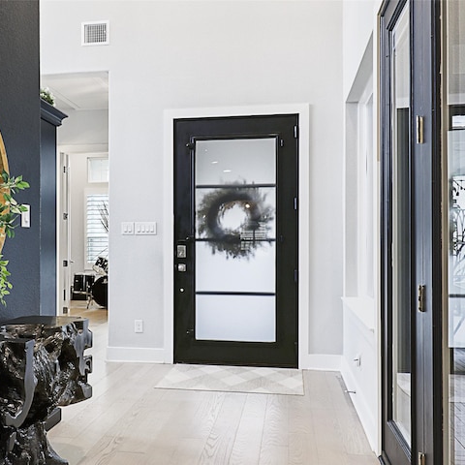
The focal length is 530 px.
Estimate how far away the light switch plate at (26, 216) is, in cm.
270.1
